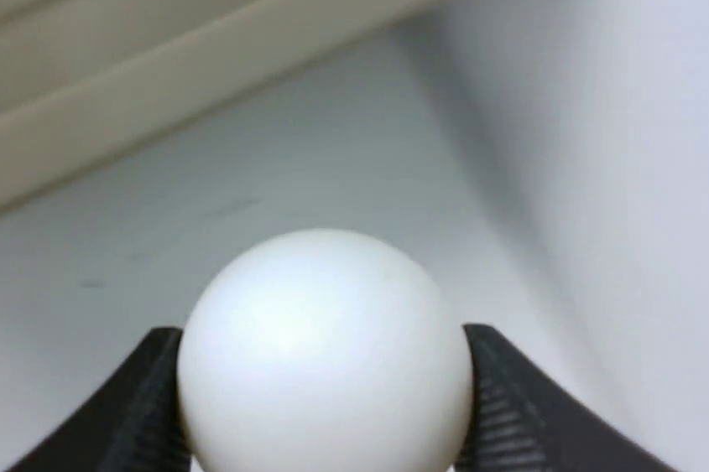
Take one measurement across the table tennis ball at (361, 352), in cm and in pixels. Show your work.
Actual size ≈ 3.9 cm
Edge pixels: (179, 352), (469, 352)
Size in the image = 469 - 179 = 290 px
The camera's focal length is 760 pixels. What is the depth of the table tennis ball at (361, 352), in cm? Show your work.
Distance from the camera = focal length × actual size / size in the image = 760 × 3.9 / 290 = 10.2 cm
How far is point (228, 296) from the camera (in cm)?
10.4
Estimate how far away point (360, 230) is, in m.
0.225
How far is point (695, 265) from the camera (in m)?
0.196
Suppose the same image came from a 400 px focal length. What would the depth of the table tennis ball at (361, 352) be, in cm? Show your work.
Distance from the camera = focal length × actual size / size in the image = 400 × 3.9 / 290 = 5.4 cm
